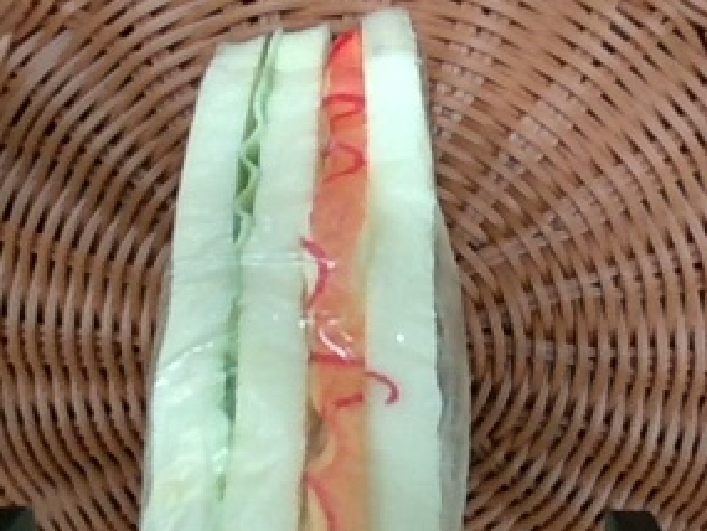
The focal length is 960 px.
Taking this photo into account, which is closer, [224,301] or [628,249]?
[224,301]

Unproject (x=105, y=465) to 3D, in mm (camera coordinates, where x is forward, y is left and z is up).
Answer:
(258, 65, -52)

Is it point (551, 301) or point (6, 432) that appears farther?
point (6, 432)

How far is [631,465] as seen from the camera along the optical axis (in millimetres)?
244

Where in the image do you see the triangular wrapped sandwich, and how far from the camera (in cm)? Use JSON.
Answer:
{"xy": [311, 425], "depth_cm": 16.1}

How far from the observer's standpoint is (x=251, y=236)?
18.1cm

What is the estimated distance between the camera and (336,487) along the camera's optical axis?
0.16 m

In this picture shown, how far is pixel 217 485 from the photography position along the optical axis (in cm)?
15.9

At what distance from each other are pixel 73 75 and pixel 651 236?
0.476 ft

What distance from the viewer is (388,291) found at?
6.78 inches

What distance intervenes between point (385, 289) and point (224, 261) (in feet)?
0.10

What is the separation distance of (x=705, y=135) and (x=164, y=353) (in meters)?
0.13

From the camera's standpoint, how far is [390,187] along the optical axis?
183 mm

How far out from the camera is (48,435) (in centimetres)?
25.7

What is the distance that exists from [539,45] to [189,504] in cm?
13.2

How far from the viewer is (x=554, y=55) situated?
0.732 ft

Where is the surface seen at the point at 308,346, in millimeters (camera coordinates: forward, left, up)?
(168, 8, -14)
